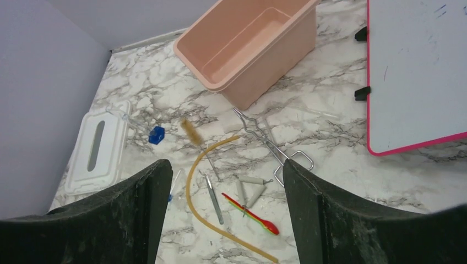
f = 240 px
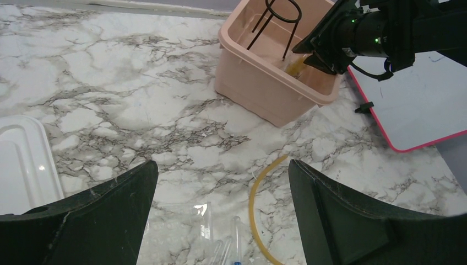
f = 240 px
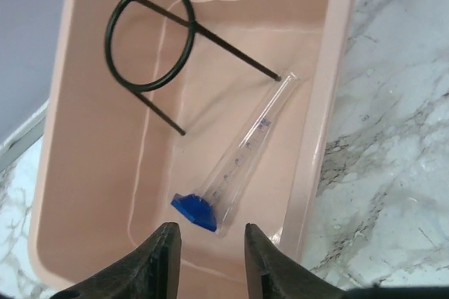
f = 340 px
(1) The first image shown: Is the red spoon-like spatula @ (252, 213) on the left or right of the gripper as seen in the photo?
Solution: right
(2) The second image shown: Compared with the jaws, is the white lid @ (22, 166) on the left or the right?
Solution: left
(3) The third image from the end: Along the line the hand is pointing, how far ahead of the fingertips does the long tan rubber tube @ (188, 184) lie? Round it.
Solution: 19 cm
